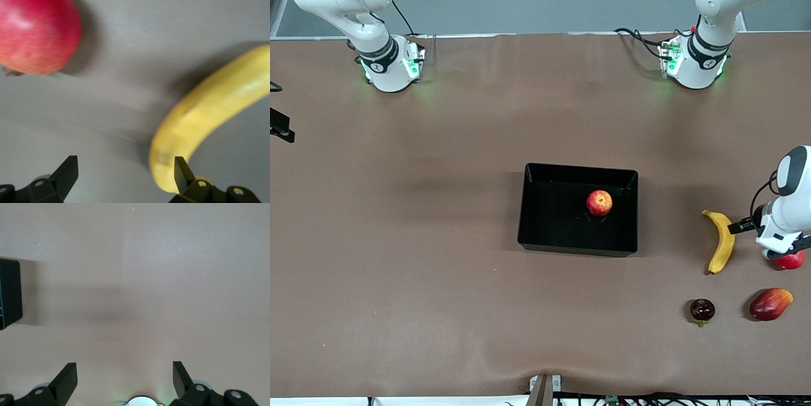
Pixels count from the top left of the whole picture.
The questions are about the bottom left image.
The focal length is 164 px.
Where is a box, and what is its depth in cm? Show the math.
Position in the image: (9, 294)
Edge pixels: (11, 259), (11, 324)
Apparent size = 324 - 259 = 65 px
True size ~ 21.9 cm
Distance from the camera = focal length * true size / apparent size = 164 * 21.9 / 65 = 55.3 cm
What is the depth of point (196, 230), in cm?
54.6
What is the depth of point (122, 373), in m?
0.691
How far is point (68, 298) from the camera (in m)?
0.621
